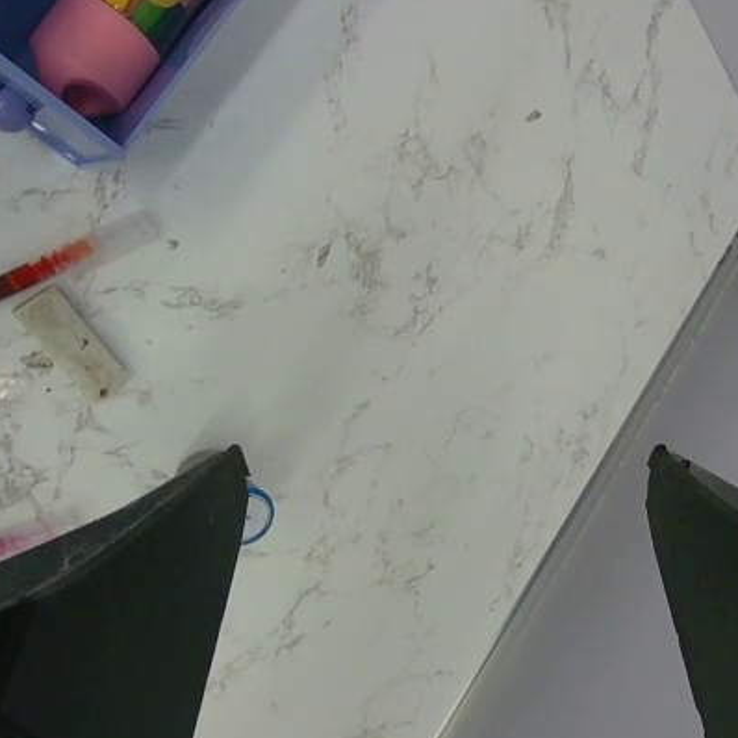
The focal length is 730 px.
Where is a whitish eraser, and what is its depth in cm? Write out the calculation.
Pixel: (54, 323)
Edges: (32, 297), (110, 391)
Size in pixels = √((110 − 32)² + (391 − 297)²) = 122 px
Physical size ≈ 5.3 cm
Distance from the camera = focal length × physical size / size in pixels = 730 × 5.3 / 122 = 31.7 cm
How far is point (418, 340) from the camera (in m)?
0.447
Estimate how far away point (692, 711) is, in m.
0.485
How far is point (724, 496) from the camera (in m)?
0.113
